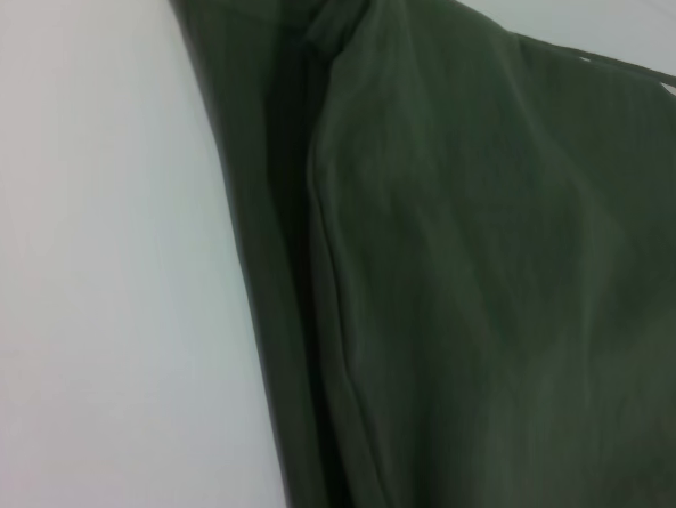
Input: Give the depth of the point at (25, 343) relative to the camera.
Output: 16.3 cm.
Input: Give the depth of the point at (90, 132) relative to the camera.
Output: 19.2 cm.
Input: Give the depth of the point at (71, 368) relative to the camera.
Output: 16.7 cm.
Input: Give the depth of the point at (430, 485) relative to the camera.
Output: 20.7 cm.
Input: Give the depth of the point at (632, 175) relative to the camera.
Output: 35.0 cm.
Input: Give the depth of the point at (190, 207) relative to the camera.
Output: 20.3 cm.
